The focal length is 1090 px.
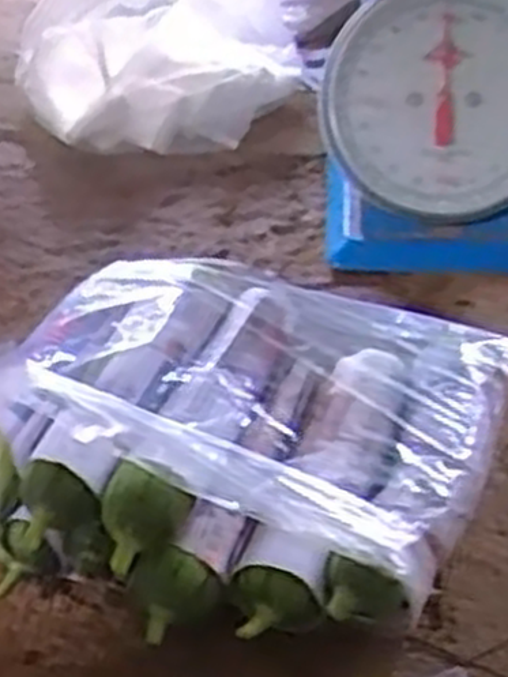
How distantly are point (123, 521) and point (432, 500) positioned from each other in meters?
0.183

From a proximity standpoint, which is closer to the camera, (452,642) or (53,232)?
(452,642)

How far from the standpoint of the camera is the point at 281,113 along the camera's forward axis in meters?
1.146

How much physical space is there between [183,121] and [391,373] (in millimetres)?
502

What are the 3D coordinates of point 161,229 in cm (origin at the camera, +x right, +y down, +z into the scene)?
(-8.7, -10.3, 102.7)

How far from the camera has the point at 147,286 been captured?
744 millimetres

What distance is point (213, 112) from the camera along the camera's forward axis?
1.148 m

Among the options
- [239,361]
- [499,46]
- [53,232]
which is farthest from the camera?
[53,232]

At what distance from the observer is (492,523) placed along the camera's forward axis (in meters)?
0.709

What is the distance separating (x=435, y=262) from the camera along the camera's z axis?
943 mm

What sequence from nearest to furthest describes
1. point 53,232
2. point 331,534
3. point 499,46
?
point 331,534
point 499,46
point 53,232

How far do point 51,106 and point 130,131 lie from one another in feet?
0.335

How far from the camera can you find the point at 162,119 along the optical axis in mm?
1151

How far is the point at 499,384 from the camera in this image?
29.55 inches

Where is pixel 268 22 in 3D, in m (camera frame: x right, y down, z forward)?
(0.019, -0.409, 1.414)

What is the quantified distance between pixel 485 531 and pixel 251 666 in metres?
0.177

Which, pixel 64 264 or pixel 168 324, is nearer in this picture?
pixel 168 324

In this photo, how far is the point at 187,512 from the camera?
0.625m

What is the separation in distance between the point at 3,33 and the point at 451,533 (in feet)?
3.648

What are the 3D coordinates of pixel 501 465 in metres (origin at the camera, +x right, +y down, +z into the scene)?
(0.168, 0.086, 0.757)

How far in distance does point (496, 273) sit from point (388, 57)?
215mm

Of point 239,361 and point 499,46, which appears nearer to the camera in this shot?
point 239,361

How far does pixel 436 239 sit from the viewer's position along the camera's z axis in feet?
3.103
